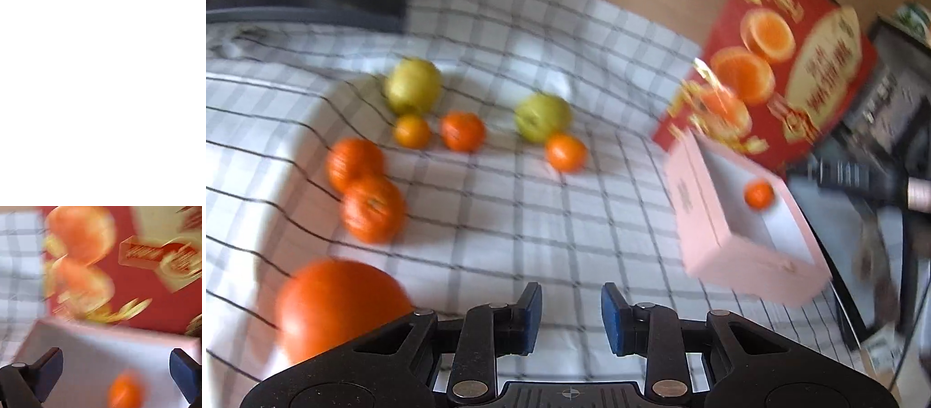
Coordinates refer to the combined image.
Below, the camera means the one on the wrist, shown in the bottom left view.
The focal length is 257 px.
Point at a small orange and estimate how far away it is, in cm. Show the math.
Position in the image: (125, 396)
Edge pixels: (107, 393), (145, 393)
Size in pixels = 145 - 107 = 38 px
True size ≈ 4.0 cm
Distance from the camera = focal length * true size / size in pixels = 257 * 4.0 / 38 = 27.1 cm
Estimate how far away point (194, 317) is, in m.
0.283
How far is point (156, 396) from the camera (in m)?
0.291
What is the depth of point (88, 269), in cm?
28.3
